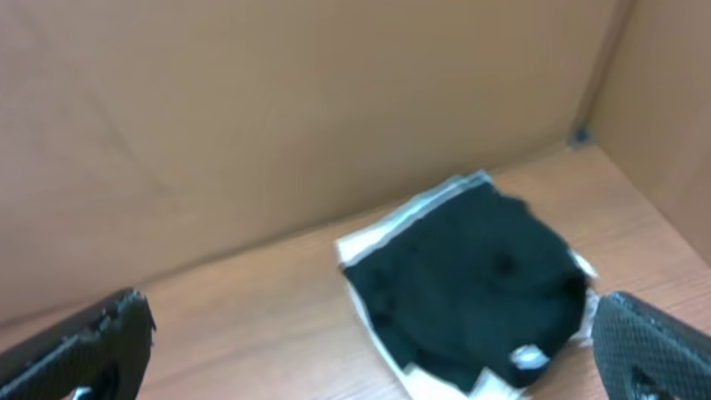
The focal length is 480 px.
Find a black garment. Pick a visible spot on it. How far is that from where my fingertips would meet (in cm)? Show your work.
Where the fingertips would meet: at (369, 316), depth: about 9.5 cm
Black garment: at (470, 288), depth: about 54.5 cm
Forward = object depth - fingertip depth = 54.5 - 9.5 = 45.0 cm
Right of the fingertips: about 11.5 cm
Down from the fingertips: about 13.4 cm
Total distance = sqrt(forward^2 + right^2 + down^2) = sqrt(45.0^2 + 11.5^2 + 13.4^2) = 48.3 cm
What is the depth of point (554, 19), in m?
0.62
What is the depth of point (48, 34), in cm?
42.4
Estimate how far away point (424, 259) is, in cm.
57.5
